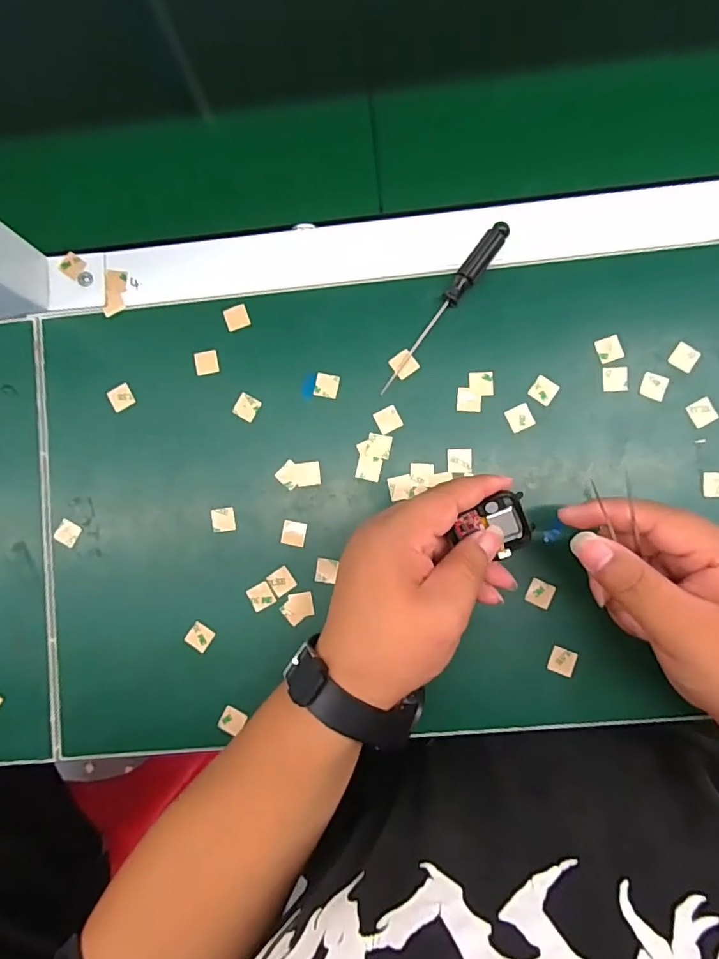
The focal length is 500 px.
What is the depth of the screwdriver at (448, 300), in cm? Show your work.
Edges: (506, 222), (380, 395)
Real size across the line of sight ≈ 13.9 cm
Size in the image = √((506 − 380)² + (395 − 222)²) = 214 px
Depth = focal length × real size ÷ size in the image = 500 × 13.9 ÷ 214 = 32.5 cm
